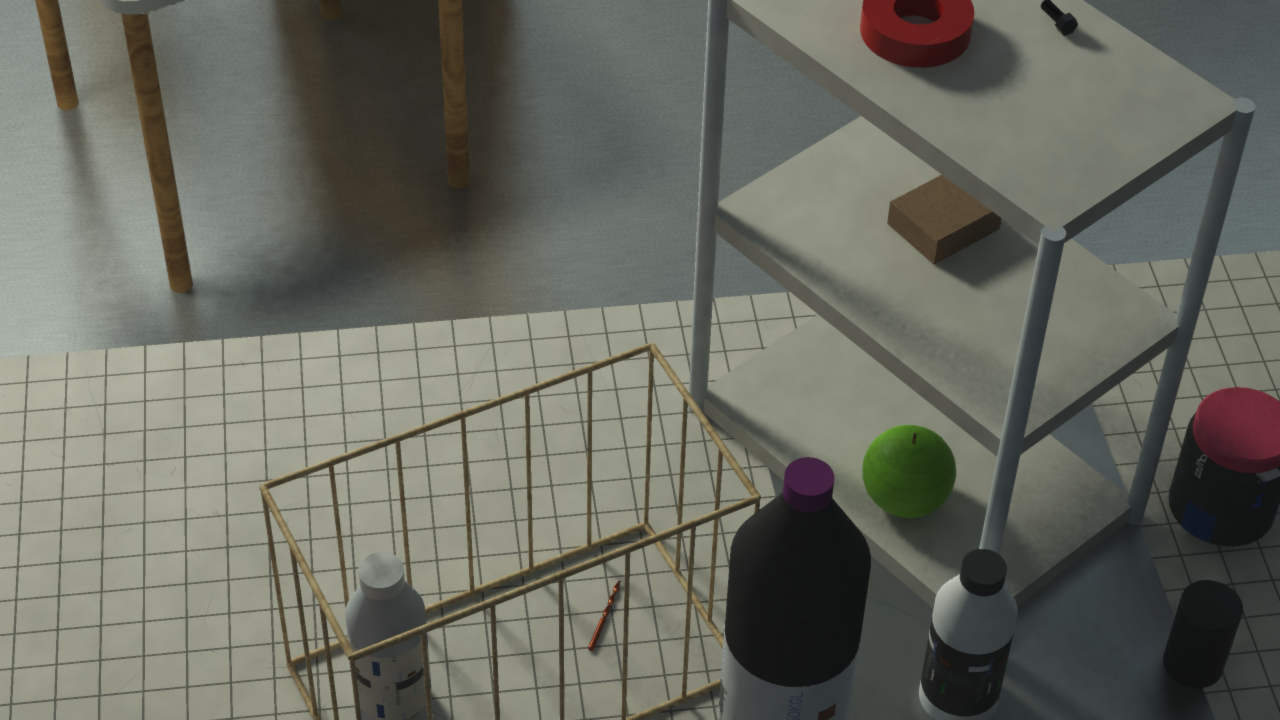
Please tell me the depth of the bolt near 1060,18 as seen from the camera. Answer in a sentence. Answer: I'd estimate 1.56 metres.
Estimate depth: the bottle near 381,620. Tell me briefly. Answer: 1.61 metres.
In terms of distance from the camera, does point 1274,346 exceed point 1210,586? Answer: Yes.
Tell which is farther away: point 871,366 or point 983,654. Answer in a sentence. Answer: It's point 871,366.
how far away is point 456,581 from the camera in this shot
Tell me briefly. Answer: 1.78 metres.
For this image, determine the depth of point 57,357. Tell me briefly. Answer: Maybe 1.92 metres.
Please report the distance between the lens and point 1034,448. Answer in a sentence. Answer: It's about 1.85 metres away.
